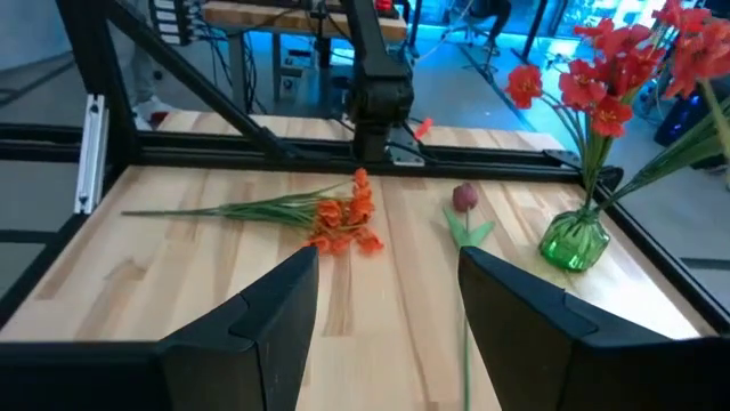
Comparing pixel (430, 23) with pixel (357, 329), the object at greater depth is pixel (430, 23).
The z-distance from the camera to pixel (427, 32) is four hundred thirty centimetres.
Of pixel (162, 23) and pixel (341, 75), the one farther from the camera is pixel (341, 75).
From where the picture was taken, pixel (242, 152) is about fifty-eight centimetres away.
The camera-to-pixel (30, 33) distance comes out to two hundred sixty-six centimetres.
